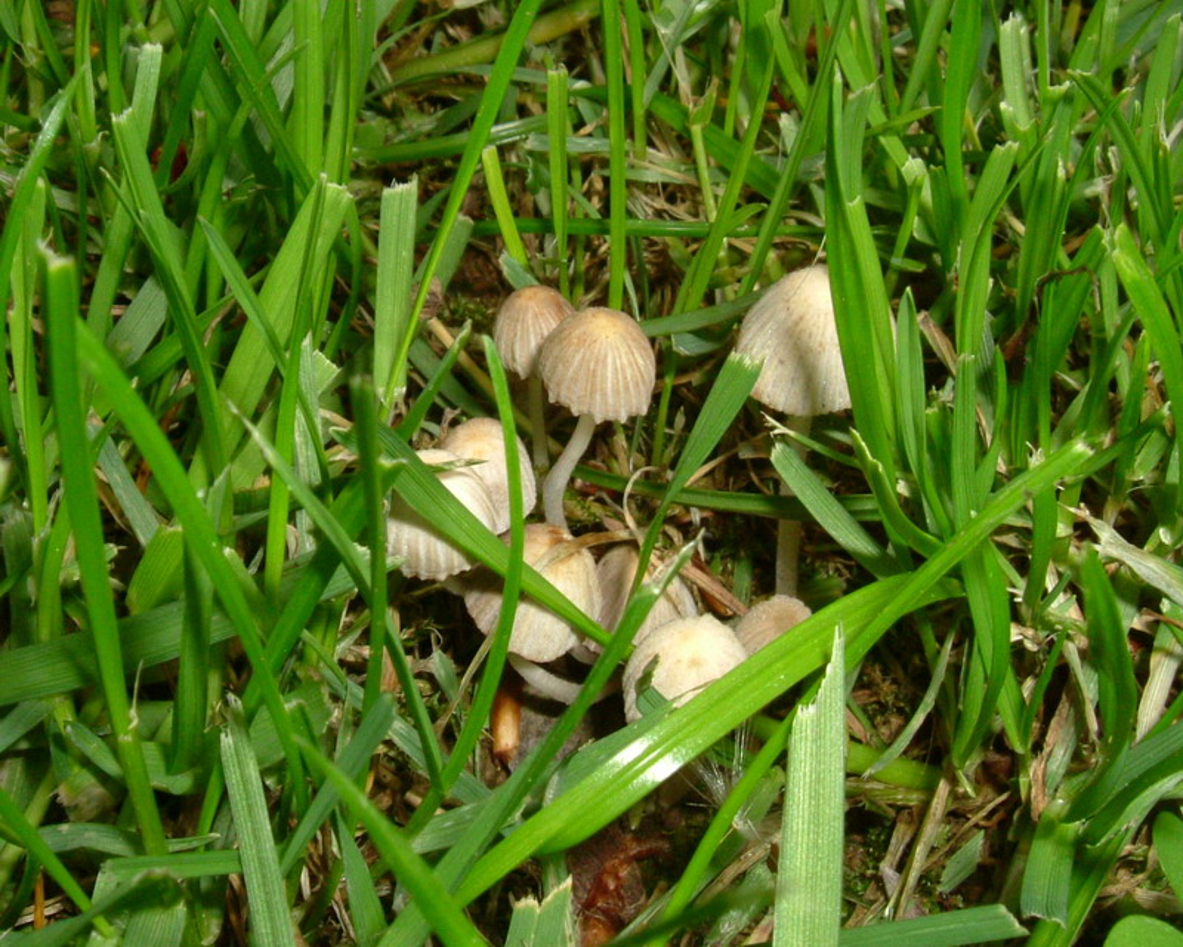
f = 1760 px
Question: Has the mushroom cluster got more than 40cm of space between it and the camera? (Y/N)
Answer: N

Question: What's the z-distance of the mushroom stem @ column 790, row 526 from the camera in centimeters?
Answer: 21.2cm

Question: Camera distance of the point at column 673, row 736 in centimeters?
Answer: 16.9cm

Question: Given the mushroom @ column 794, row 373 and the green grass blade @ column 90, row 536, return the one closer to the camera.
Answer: the green grass blade

